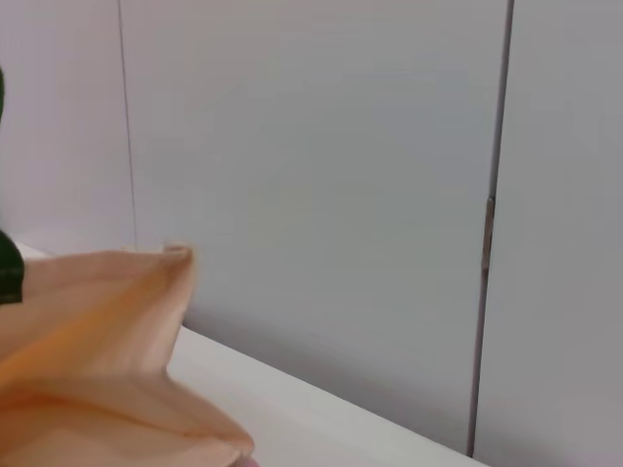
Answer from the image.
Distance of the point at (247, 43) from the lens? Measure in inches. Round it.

18 inches

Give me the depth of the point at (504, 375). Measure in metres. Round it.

0.38 metres

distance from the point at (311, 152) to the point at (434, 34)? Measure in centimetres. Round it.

13 centimetres

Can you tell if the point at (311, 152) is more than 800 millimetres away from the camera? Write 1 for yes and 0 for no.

0

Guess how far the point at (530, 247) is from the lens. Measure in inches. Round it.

14 inches

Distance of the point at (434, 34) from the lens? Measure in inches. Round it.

14 inches

